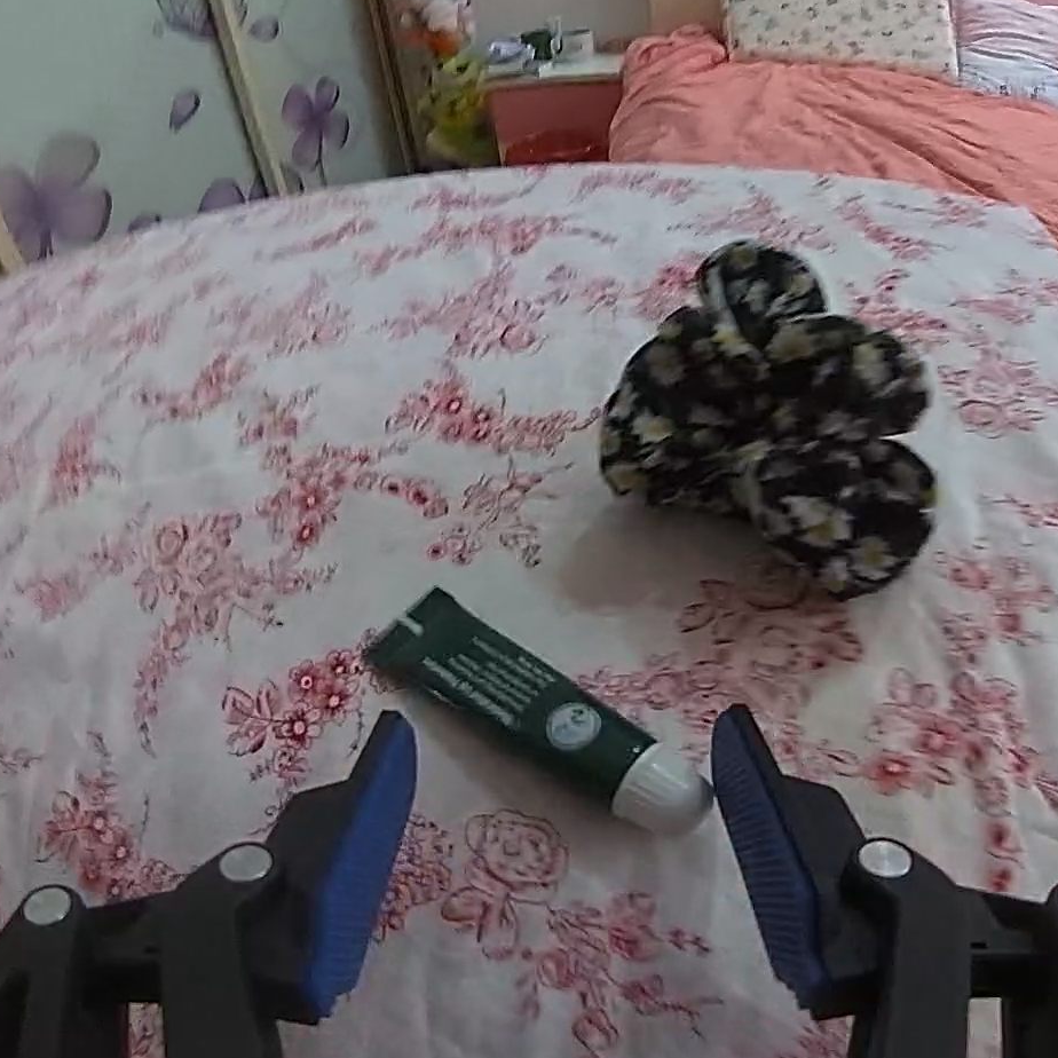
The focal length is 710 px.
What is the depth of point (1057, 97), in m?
1.304
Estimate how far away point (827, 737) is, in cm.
13.3
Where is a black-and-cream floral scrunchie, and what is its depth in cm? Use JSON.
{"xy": [773, 419], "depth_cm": 14.1}
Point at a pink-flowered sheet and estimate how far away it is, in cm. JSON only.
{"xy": [172, 499], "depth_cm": 20.1}
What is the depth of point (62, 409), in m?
0.252
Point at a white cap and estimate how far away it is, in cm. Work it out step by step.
Location: (662, 790)
Opposite edges: (634, 824), (691, 767)
Apparent size = √((691 − 634)² + (824 − 767)²) = 81 px
True size ≈ 1.4 cm
Distance = focal length × true size / apparent size = 710 × 1.4 / 81 = 12.3 cm
